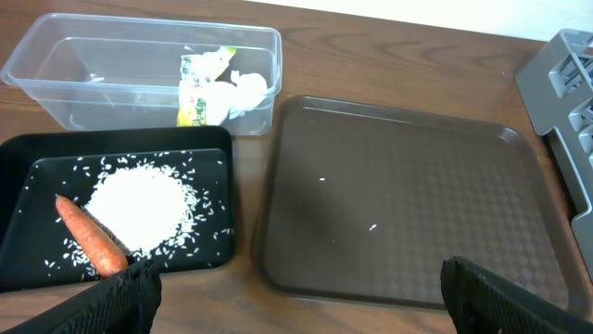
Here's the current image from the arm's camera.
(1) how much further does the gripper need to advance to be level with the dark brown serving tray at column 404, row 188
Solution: 298 mm
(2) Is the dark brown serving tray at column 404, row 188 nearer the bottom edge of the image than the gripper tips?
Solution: No
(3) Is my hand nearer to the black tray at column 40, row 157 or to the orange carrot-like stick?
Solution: The orange carrot-like stick
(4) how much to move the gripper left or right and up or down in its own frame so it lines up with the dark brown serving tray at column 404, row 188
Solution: Right: 149 mm, down: 142 mm
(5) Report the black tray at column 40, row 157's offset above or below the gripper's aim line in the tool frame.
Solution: Down: 86 mm
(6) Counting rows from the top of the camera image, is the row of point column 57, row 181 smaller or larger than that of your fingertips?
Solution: Smaller
